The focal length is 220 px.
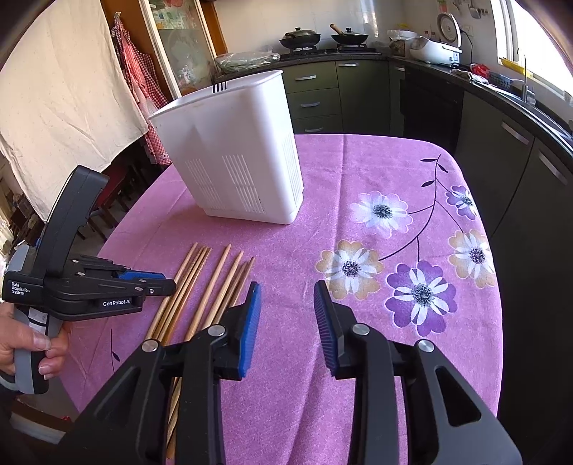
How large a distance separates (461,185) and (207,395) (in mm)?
349

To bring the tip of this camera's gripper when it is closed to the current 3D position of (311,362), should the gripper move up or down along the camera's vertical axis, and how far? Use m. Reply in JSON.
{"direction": "down", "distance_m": 0.062}

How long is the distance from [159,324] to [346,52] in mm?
1789

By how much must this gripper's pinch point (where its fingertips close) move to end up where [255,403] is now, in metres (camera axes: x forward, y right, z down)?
(0.006, -0.024, 0.094)

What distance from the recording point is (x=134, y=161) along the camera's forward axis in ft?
5.30

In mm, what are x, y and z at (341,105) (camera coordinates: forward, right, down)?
(1419, 427, -990)

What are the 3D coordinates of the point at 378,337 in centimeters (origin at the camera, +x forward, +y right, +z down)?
(7.4, 3.6, 3.9)

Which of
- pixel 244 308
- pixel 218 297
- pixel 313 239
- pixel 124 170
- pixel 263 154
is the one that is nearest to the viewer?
pixel 244 308

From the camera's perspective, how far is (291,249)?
0.23m

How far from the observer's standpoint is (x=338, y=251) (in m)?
0.21

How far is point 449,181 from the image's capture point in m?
0.24

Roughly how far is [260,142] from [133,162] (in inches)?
81.81

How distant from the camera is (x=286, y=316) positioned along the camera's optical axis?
0.18 meters

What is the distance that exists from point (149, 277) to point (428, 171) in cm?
38.6

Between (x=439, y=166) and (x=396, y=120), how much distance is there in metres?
1.43

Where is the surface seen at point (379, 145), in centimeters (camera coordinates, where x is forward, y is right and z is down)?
(33.0, 16.1, -15.6)

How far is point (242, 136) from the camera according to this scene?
0.546 feet

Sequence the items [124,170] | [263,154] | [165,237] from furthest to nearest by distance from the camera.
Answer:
[124,170]
[165,237]
[263,154]

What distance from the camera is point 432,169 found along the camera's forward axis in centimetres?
26.5

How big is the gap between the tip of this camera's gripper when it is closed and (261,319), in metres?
0.07

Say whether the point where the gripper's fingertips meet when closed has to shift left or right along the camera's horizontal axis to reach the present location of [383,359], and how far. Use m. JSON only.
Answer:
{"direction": "right", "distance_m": 0.033}

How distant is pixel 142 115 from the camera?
2.821ft

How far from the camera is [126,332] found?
195 mm

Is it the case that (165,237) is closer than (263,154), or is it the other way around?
(263,154)

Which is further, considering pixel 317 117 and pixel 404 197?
pixel 317 117

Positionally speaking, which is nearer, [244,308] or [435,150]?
[244,308]

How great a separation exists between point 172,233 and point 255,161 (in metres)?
0.18
